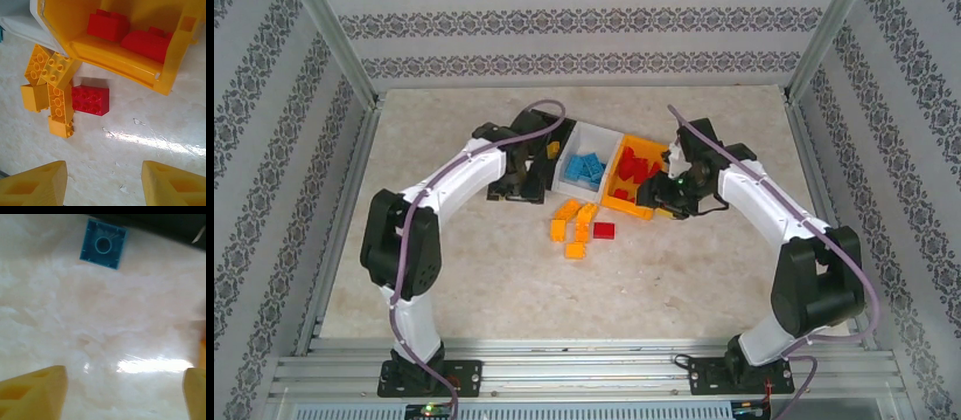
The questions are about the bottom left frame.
Q: If the gripper were to line up with the blue brick seen at 103,244, would it shift left or right?
A: Left.
Q: Still short of the blue brick seen at 103,244 after the jaws advance 190 mm straight ahead? (Y/N)
A: N.
